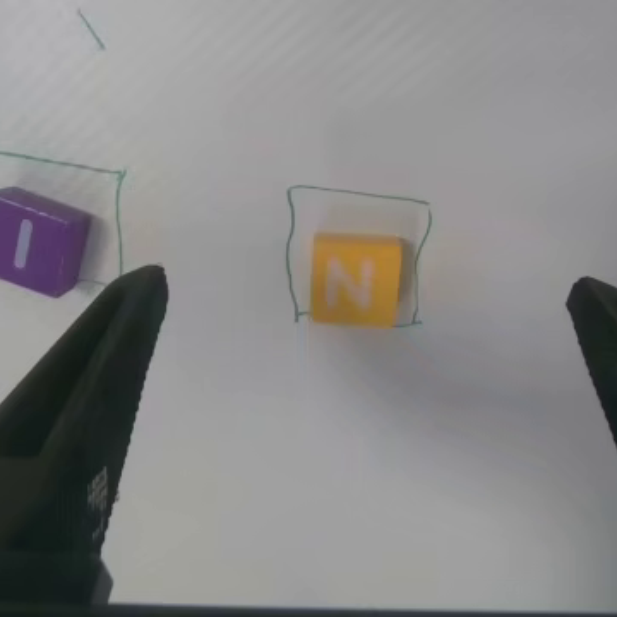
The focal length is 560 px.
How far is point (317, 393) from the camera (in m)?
0.219
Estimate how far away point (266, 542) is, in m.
0.242
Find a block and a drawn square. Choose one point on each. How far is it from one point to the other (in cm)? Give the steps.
Block: pixel (36, 228), depth ≈ 18.6 cm
Drawn square: pixel (336, 211), depth ≈ 19.6 cm
Gap in the image plane ≈ 10.1 cm
Depth gap = 19.6 − 18.6 = 1.0 cm
Distance = √(gap in the image plane² + depth gap²) = √(10.1² + 1.0²) = 10.1 cm
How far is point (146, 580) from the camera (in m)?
0.250
